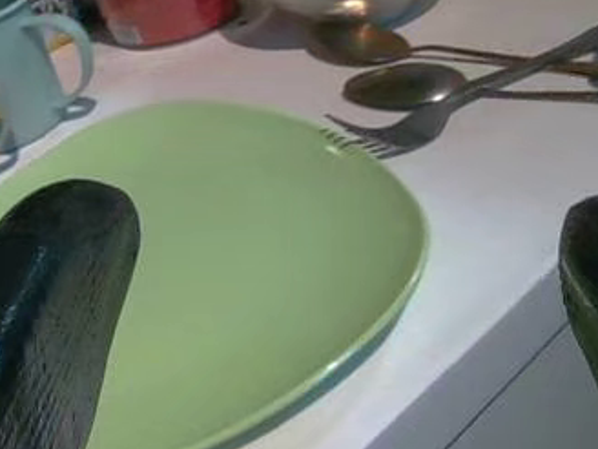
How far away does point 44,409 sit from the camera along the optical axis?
0.238 ft

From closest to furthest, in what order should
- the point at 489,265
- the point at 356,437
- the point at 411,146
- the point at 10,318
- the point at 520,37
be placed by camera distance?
the point at 10,318 → the point at 356,437 → the point at 489,265 → the point at 411,146 → the point at 520,37

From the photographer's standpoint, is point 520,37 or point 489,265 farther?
point 520,37

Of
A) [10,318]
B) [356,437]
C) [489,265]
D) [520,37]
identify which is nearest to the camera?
[10,318]

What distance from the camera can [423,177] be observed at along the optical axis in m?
0.33

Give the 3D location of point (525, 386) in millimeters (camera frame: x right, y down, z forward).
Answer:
(94, 67, 317)

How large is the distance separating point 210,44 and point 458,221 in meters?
0.27

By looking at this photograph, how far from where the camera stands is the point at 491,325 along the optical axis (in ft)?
0.83

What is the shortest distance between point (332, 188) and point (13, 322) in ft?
0.84

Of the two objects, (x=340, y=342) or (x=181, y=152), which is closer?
(x=340, y=342)

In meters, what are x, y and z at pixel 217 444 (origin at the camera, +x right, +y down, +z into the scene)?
(-0.023, 0.063, 0.219)

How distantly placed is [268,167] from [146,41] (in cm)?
21.2

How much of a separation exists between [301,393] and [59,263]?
15.5 cm

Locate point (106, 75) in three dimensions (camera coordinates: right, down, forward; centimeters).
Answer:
(-13.0, -10.1, 49.1)

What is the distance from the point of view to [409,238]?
274mm

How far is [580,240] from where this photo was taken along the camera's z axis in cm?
9.6

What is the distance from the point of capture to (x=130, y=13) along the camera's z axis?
0.50 meters

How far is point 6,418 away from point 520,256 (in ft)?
0.78

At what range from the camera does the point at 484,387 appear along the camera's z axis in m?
0.26

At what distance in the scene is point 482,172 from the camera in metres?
0.32

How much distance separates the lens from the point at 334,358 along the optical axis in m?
0.23

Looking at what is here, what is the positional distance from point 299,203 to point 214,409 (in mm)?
112

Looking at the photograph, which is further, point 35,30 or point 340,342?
point 35,30
